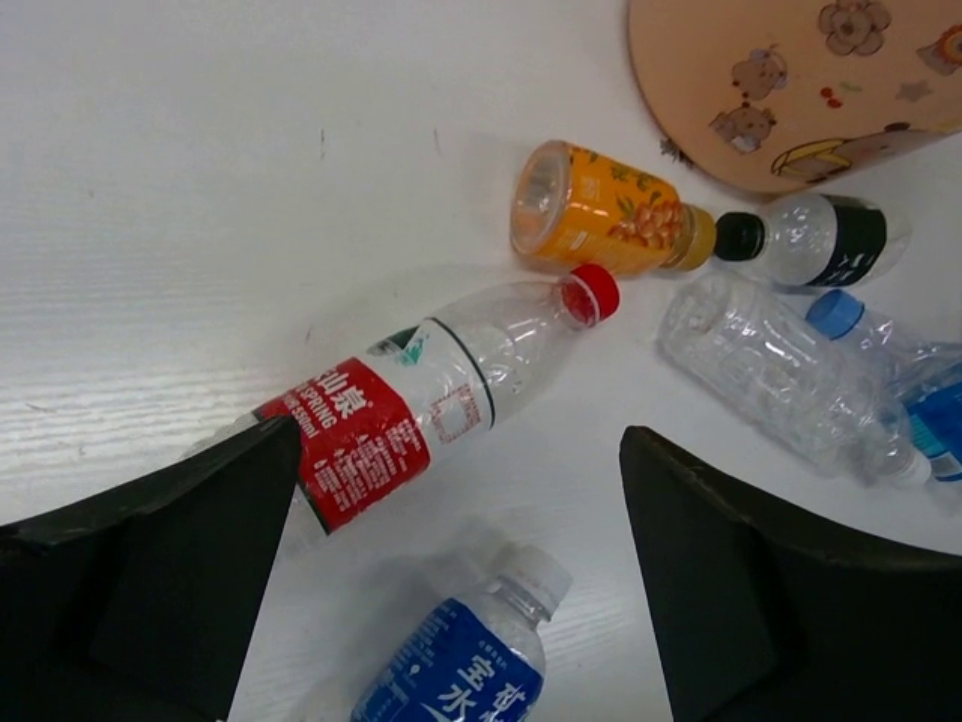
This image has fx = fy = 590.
Of the orange bottle at (x=586, y=206) or the smooth black cap at (x=740, y=241), which one would someone be wrong to call the one on the left in this photo?
the smooth black cap
If someone wants to set a spoon beside the orange bottle at (x=586, y=206) on the same side as the gripper, which side, left or right, in the camera's view should they use?
left
